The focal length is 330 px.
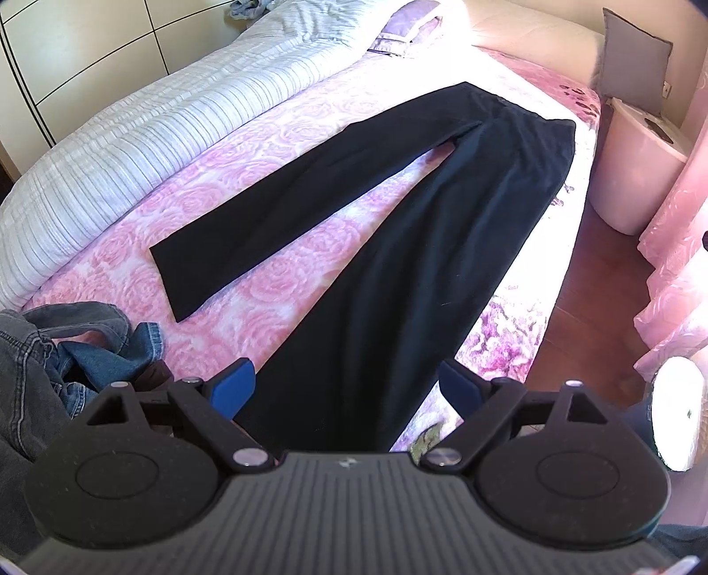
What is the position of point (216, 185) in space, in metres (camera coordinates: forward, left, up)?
(0.629, 0.286, 0.221)

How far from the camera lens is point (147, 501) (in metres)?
0.042

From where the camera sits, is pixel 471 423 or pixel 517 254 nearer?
pixel 471 423

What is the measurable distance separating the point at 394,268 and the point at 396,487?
42.2 centimetres

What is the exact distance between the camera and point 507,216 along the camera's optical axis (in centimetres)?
49.5

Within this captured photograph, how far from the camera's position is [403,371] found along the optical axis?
379 millimetres

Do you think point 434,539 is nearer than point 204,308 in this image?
Yes

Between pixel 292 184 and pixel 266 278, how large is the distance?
21.3 centimetres

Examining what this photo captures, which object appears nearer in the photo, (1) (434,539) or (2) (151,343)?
(1) (434,539)

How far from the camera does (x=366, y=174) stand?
0.588 metres

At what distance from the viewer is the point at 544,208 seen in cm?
49.5

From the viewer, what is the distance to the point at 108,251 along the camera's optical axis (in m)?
0.569

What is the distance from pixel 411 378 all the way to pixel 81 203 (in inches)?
29.51

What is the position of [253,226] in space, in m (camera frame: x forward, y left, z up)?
(0.550, 0.172, 0.113)

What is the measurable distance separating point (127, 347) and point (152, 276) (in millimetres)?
154

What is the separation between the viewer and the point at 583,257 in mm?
1030

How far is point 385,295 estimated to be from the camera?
0.442 m

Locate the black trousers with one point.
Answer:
(376, 266)
